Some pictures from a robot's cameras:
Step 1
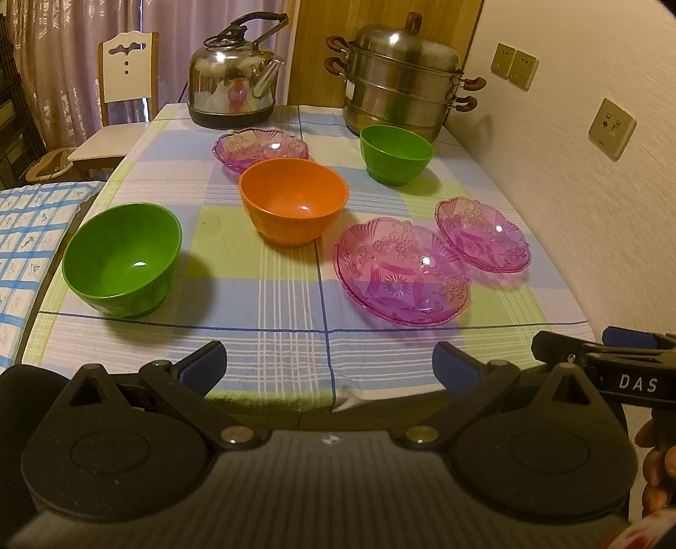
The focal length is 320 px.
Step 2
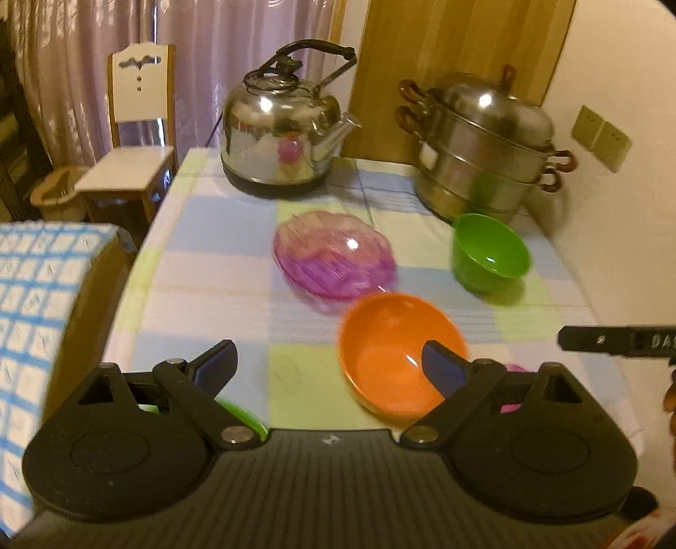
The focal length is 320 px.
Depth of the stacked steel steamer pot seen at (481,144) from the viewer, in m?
0.464
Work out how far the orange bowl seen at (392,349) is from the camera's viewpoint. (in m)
0.375
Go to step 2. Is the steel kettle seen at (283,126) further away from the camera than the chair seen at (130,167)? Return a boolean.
False
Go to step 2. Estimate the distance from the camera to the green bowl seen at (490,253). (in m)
0.512
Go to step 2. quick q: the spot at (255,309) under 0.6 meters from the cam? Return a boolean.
True
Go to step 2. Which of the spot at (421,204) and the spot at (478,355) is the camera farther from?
spot at (421,204)
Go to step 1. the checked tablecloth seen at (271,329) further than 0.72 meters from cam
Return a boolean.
False
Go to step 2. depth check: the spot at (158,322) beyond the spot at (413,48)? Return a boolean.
False
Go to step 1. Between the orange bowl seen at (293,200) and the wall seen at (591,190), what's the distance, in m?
0.528
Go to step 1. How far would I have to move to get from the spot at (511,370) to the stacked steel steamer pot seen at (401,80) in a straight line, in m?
0.647
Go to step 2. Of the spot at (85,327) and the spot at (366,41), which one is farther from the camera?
spot at (85,327)
